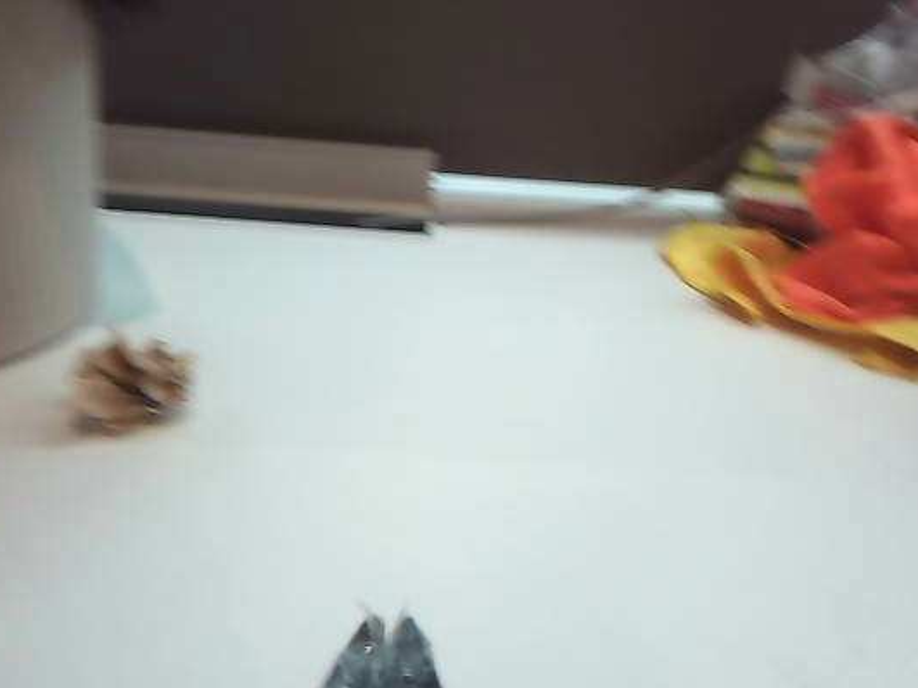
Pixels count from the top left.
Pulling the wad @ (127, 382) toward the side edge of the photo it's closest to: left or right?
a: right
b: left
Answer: b: left
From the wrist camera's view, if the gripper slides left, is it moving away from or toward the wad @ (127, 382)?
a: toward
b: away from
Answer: a: toward
